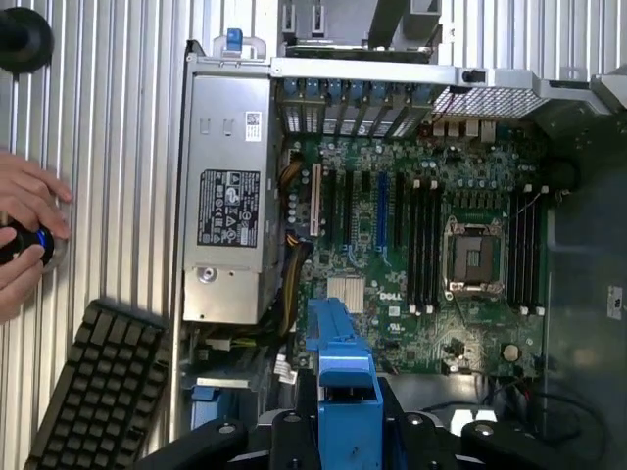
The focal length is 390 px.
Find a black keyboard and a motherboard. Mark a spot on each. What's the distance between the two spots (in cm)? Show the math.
Black keyboard: at (99, 393), depth ~ 45.4 cm
Motherboard: at (421, 246), depth ~ 47.1 cm
Difference in the image plane ~ 42.5 cm
Depth difference = 47.1 - 45.4 = 1.7 cm
Total distance = sqrt(difference in the image plane**2 + depth difference**2) = sqrt(42.5**2 + 1.7**2) = 42.5 cm
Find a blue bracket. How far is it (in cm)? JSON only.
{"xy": [343, 363], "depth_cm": 11.4}
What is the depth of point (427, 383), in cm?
48.2
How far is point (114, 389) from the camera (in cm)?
45.4
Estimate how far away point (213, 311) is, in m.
0.324
